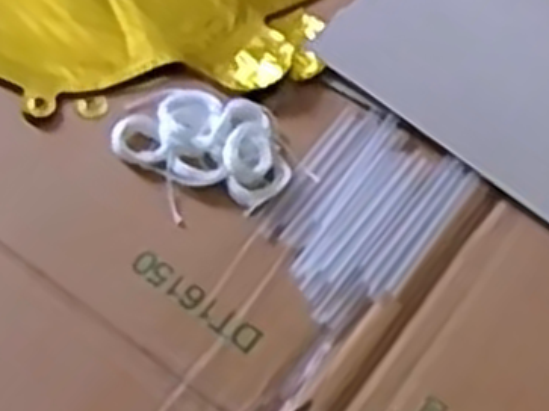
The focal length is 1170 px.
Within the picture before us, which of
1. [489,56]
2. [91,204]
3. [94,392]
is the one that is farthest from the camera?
[489,56]

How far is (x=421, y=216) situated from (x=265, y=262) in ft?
0.24

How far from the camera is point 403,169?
0.55 metres

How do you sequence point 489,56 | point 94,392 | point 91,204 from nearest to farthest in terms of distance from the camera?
point 94,392 → point 91,204 → point 489,56

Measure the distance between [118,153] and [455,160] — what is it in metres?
0.16

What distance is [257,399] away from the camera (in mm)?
487

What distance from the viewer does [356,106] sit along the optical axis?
1.874 feet

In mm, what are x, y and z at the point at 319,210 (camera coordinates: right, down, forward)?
(20, 2, 535)

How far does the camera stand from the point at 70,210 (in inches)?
20.60

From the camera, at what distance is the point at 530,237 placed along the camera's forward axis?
0.54 m

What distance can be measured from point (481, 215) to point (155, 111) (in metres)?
0.16

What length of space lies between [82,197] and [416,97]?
171mm

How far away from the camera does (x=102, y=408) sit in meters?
0.47

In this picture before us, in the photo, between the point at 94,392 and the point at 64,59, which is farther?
the point at 64,59

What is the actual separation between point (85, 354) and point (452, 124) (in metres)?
0.21

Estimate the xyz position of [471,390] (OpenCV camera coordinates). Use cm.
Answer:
(7.9, 7.5, 50.1)

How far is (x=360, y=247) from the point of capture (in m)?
0.53

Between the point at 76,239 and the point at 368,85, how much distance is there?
0.16 m

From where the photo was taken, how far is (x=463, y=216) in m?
0.54

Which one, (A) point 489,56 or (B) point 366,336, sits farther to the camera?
(A) point 489,56

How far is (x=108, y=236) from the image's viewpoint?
517mm

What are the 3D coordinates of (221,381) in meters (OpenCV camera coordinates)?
(-0.022, 0.073, 0.489)
